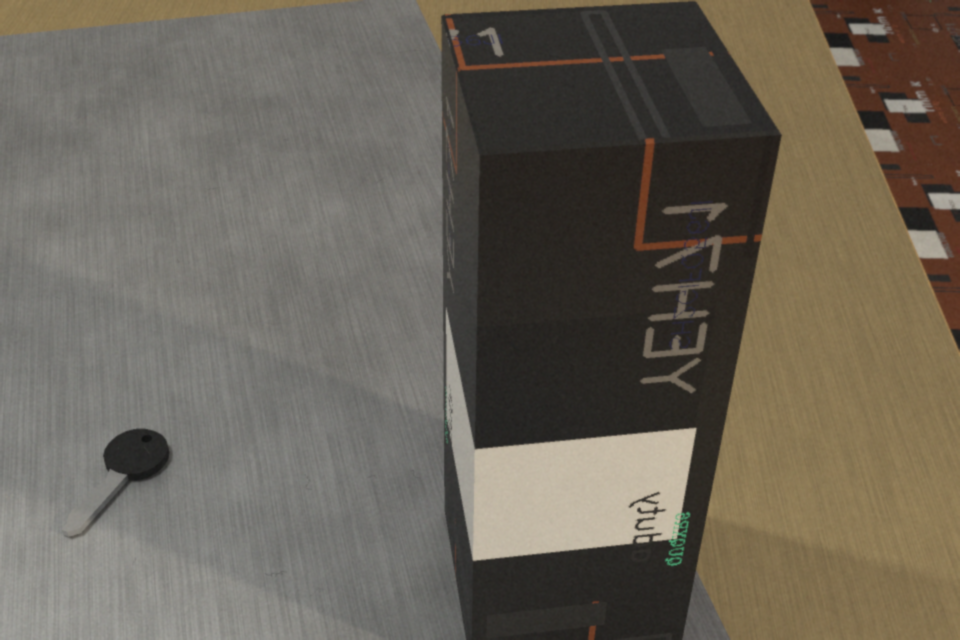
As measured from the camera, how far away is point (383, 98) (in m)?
0.648

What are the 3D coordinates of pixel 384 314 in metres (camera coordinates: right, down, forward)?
(-0.040, -0.002, 0.511)

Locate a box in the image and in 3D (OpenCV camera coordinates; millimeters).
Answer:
(591, 308), at (26, -3, 291)

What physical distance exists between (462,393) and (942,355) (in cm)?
25.2

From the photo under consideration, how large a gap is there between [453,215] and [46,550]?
19.7 centimetres

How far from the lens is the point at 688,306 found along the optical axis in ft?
0.970

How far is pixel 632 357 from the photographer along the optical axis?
0.304 meters

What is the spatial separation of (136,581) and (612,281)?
207 mm

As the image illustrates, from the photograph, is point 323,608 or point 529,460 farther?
point 323,608

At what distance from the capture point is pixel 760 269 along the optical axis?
541 millimetres

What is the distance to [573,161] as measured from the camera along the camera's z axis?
0.264 m

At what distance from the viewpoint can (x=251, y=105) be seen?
0.641 meters

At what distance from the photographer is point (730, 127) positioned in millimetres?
268

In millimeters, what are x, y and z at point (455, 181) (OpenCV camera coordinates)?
(-6, -35, 309)

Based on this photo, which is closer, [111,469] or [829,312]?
[111,469]

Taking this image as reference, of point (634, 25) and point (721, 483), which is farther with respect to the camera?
point (721, 483)

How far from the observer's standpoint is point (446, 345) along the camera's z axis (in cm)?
36.9

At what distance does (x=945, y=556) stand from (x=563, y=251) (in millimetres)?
219
